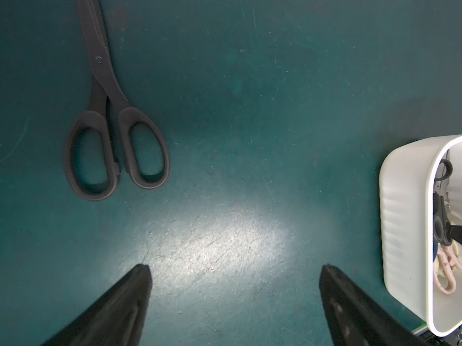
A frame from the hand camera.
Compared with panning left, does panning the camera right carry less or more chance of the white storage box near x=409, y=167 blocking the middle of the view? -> more
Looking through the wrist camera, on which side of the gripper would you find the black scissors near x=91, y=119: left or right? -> left
